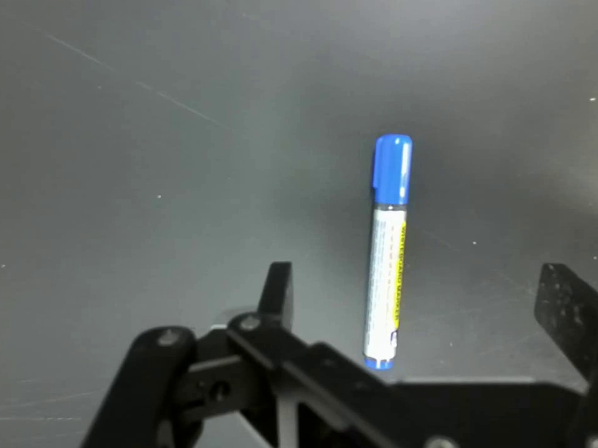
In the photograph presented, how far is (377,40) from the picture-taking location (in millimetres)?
242

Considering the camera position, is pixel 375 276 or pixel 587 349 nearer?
pixel 587 349

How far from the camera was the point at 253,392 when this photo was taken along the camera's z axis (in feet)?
0.39

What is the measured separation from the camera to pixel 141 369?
99 mm

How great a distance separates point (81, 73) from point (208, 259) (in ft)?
0.42

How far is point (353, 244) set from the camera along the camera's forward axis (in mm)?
260

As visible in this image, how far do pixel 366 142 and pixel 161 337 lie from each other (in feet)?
0.57

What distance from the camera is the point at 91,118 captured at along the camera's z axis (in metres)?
0.28

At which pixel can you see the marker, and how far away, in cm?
[389, 261], 24.4 cm

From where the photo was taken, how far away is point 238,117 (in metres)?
0.26

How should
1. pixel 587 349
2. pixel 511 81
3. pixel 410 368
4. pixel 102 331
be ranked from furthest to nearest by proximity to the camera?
pixel 102 331 > pixel 410 368 > pixel 511 81 > pixel 587 349

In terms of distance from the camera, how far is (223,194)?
269 millimetres

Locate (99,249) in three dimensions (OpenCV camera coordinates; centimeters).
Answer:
(-12.0, 1.5, 28.6)

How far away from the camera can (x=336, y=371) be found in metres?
0.09

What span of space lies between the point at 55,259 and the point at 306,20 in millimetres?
206

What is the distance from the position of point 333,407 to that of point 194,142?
21.2 centimetres

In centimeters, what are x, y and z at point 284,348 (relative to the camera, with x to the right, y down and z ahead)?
(-0.3, 2.8, 10.3)

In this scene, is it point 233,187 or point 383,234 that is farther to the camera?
point 233,187
